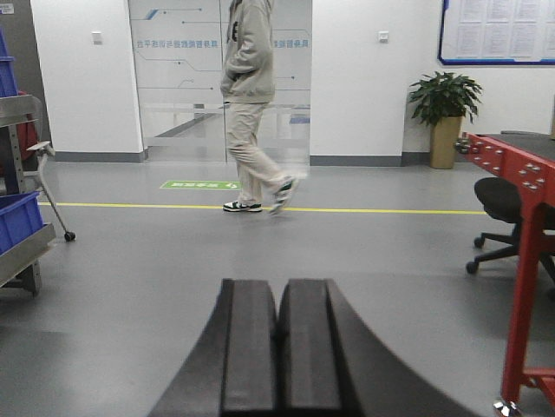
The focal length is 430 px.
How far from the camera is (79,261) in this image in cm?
231.2

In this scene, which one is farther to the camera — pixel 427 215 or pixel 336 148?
pixel 336 148

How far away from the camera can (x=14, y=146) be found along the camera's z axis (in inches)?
71.53

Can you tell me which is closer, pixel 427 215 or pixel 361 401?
pixel 361 401

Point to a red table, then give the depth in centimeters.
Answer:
(520, 165), 119.2 centimeters

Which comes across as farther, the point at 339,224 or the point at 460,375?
the point at 339,224

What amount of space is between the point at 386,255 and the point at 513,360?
1.077m

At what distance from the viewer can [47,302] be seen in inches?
75.83

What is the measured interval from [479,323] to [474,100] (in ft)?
10.506

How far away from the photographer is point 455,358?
152.4cm

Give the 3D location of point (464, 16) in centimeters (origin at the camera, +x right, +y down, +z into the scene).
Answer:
(183.2, -172.7, 416.8)

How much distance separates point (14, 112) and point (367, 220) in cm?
204.9

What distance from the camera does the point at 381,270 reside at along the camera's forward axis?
7.086ft

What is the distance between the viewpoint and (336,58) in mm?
4152

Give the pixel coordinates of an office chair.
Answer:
(507, 204)

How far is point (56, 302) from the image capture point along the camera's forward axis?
192.4 centimetres

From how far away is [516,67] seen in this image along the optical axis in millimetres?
4245

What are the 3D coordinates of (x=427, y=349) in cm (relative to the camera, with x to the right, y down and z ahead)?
(55.8, 56.5, 157.3)

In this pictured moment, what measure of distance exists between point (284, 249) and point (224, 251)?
0.335 m
